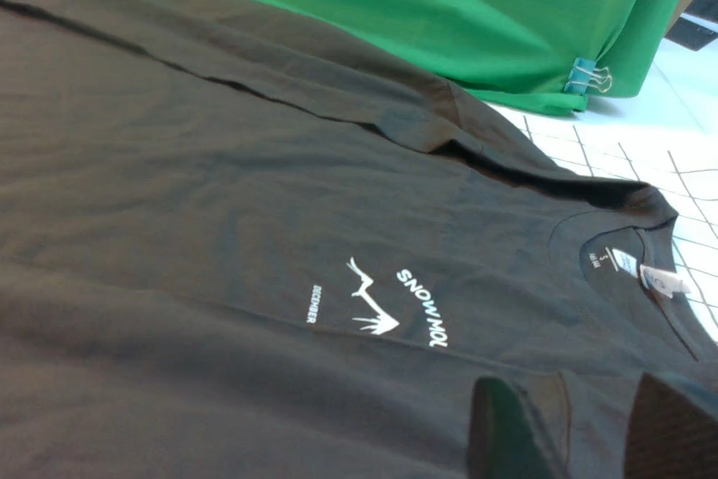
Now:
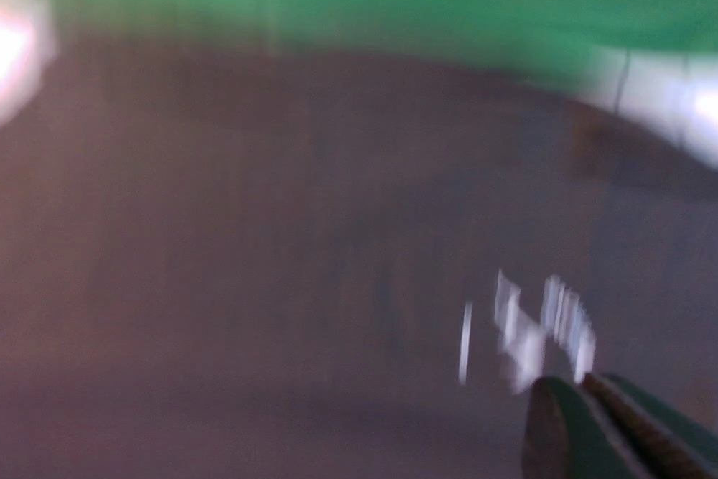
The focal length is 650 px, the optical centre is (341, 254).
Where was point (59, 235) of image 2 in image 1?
out of view
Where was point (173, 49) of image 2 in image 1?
out of view
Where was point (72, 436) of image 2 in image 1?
out of view
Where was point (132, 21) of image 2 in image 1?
out of view
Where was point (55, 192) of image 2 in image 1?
out of view
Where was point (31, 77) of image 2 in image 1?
out of view
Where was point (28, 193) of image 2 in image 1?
out of view
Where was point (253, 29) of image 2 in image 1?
out of view
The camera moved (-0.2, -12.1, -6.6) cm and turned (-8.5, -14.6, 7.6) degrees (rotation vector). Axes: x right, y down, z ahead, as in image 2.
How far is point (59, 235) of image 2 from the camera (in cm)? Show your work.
In image 1: out of view, so can't triangulate
Depth ≈ 51.0 cm
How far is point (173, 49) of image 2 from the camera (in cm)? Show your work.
In image 1: out of view, so can't triangulate
Depth ≈ 66.7 cm
